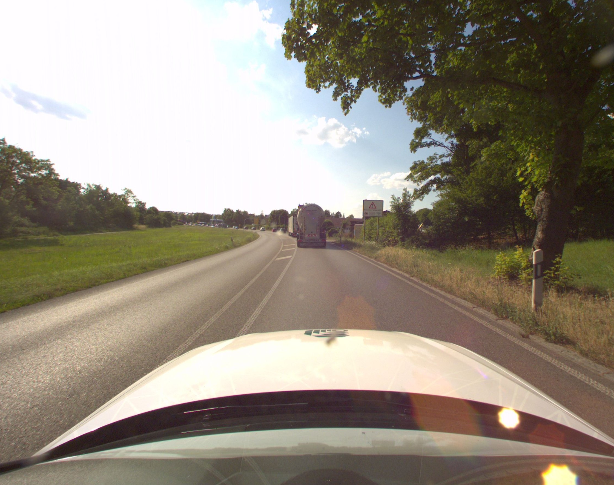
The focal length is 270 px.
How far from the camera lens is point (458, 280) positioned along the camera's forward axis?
20.6 feet

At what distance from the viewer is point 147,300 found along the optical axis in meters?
6.32

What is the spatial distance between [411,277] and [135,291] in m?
7.74

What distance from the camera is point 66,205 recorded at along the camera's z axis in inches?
2525

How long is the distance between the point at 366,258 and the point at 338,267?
3.68m

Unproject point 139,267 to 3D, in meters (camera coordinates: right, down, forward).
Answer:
(-6.78, 0.97, 11.35)

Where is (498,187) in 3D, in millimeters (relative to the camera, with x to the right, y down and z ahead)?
(10828, -3076, 14193)

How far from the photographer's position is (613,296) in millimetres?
4916

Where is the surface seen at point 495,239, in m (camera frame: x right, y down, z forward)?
(11.70, -0.21, 15.70)

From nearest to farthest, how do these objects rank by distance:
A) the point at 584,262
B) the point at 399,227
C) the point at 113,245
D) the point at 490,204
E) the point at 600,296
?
the point at 600,296 → the point at 584,262 → the point at 490,204 → the point at 399,227 → the point at 113,245

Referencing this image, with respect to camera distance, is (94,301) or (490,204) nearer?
(94,301)

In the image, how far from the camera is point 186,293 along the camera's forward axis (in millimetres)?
6912

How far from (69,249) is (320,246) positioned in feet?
84.5

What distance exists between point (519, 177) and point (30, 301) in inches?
449

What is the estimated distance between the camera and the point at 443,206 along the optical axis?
57.7 ft

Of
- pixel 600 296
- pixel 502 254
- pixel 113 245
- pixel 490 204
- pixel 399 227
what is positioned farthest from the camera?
pixel 113 245

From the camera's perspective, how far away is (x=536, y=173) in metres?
5.04

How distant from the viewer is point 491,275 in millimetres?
6435

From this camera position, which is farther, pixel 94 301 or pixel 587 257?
pixel 587 257

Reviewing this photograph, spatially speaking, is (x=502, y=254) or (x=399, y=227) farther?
(x=399, y=227)

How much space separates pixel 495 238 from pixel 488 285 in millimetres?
13087

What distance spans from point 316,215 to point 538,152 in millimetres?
17627

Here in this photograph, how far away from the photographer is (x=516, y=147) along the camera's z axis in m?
5.69
